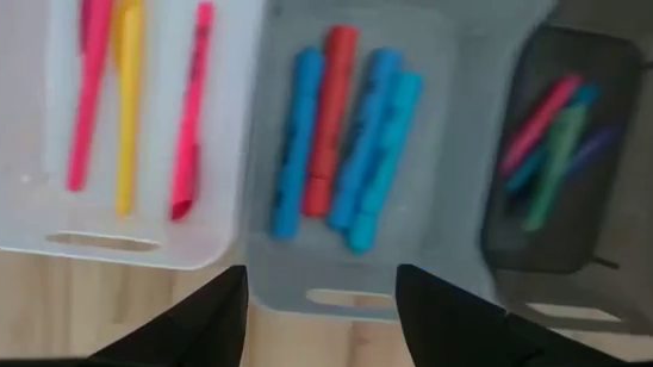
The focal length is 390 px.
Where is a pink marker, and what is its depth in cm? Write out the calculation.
Location: (529, 136)
Edges: (501, 170), (576, 75)
Size in the image = sqrt((576 - 501)^2 + (170 - 75)^2) = 121 px
True size: about 7.9 cm
Depth = focal length * true size / size in the image = 390 * 7.9 / 121 = 25.5 cm
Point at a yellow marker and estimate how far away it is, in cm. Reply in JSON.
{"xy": [129, 19], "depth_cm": 22.8}
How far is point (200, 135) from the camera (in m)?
0.25
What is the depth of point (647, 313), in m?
0.24
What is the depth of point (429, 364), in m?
0.09
